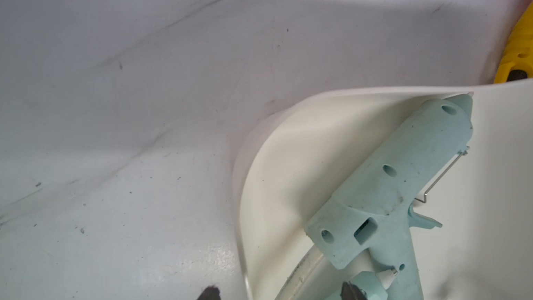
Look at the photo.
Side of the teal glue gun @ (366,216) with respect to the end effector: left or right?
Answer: I'm going with right.
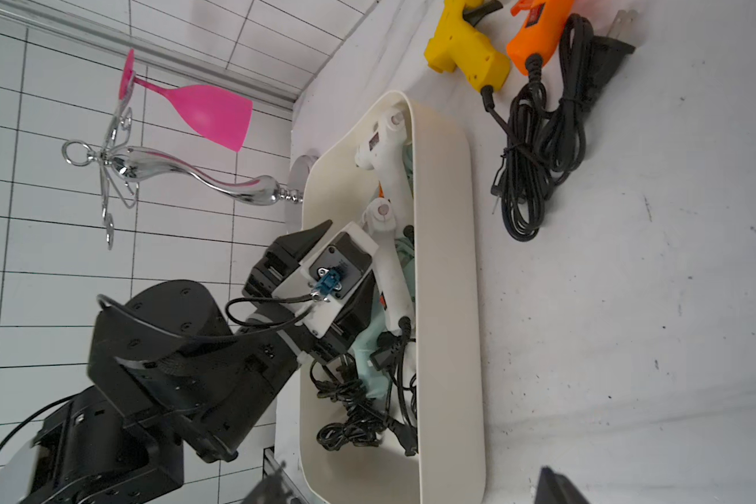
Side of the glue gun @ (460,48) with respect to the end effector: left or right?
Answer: I'm going with right.
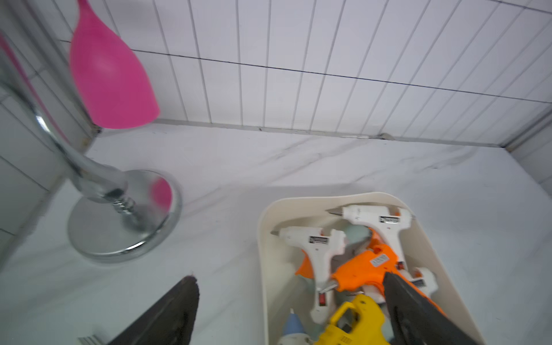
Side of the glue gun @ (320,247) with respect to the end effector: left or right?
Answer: I'm going with right.
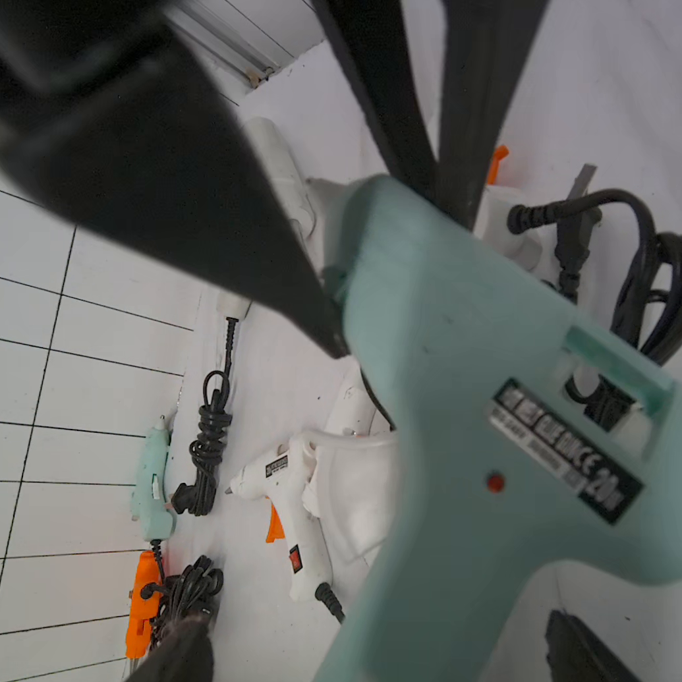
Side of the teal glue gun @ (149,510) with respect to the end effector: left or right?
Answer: I'm going with left.
